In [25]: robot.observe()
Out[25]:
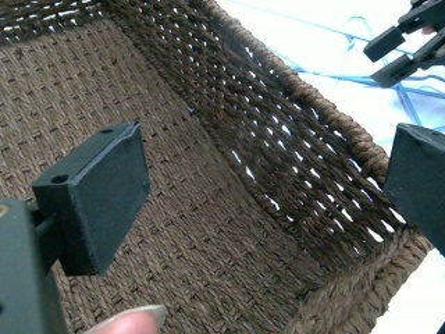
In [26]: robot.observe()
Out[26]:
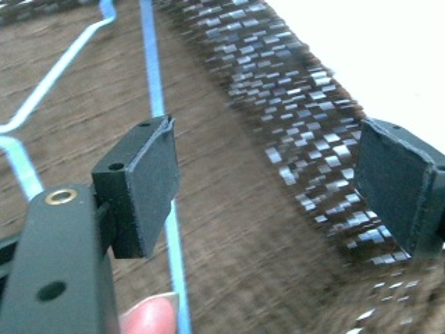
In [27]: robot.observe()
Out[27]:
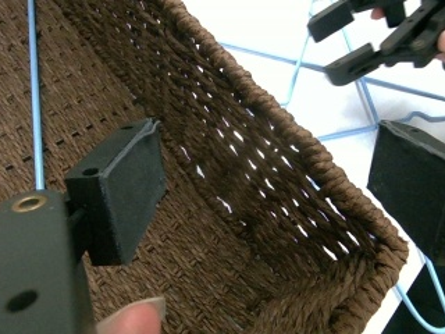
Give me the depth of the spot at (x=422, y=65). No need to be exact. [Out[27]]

217 mm

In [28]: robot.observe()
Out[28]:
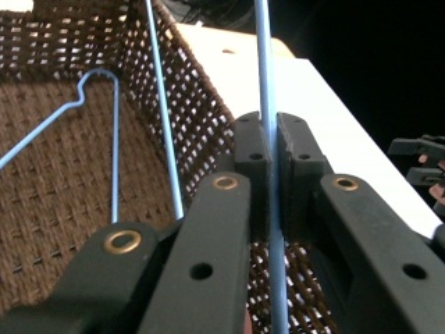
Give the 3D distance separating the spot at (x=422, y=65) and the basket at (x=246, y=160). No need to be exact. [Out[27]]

168 mm

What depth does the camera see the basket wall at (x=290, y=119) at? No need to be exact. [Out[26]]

224 mm

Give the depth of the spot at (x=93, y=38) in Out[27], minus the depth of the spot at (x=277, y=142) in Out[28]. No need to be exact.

159 mm

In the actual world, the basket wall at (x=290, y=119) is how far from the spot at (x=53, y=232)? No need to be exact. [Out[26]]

188 mm

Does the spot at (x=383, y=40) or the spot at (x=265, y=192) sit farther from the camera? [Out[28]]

the spot at (x=383, y=40)

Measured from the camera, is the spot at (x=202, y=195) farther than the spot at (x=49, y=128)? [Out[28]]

no

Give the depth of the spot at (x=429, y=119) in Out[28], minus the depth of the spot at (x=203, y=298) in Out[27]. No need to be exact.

998 mm

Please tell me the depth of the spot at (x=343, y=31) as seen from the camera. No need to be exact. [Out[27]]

370 mm

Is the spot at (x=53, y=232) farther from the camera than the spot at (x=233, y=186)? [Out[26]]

no

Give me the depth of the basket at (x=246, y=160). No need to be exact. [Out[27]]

162 mm

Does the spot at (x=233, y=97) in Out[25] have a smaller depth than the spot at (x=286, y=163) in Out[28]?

no

